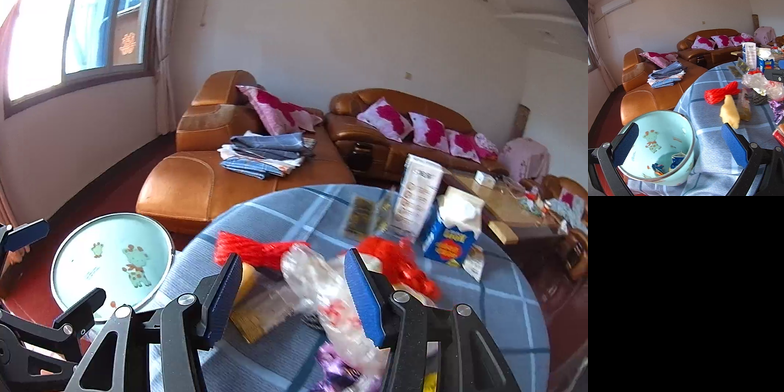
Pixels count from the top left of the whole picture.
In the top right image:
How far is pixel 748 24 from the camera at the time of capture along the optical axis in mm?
2616

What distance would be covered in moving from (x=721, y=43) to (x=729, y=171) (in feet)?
8.158

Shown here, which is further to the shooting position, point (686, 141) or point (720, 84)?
point (720, 84)

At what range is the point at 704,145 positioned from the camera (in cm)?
17.8

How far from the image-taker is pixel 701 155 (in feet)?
0.565

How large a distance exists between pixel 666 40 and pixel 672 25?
0.463 meters

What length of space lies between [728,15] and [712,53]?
2045 millimetres

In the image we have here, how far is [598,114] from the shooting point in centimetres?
137.0

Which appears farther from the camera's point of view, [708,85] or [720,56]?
[720,56]

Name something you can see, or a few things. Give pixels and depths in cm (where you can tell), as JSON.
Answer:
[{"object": "clear plastic bag", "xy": [756, 82]}, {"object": "small blue carton", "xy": [676, 159], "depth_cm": 35.2}, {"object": "purple wrapper", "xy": [780, 109]}, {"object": "mint enamel basin", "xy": [652, 142], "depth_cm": 35.3}, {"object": "tall white carton", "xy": [750, 55], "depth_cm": 33.3}, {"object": "blue tissue box", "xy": [765, 60], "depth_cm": 30.6}]

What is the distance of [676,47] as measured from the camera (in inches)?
95.68

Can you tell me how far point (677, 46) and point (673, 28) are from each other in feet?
1.721

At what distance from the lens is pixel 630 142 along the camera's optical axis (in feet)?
0.274

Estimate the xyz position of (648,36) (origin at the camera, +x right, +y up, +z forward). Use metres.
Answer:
(-0.908, 1.488, 2.075)

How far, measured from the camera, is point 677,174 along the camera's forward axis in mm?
164

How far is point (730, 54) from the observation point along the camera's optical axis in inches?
73.23

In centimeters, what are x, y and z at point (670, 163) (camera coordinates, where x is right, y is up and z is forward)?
(-5.9, -26.4, 35.4)
